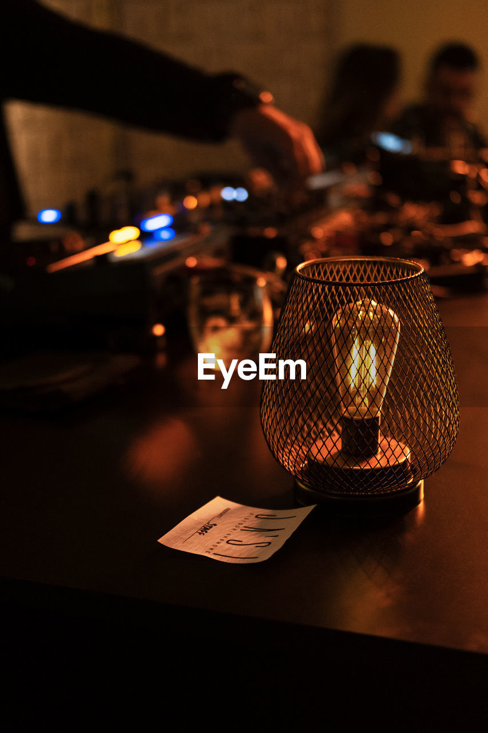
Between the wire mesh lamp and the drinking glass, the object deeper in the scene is the drinking glass.
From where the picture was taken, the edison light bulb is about 81.8 cm away.
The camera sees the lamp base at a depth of 84.1 cm.
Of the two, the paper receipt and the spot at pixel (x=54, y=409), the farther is the spot at pixel (x=54, y=409).
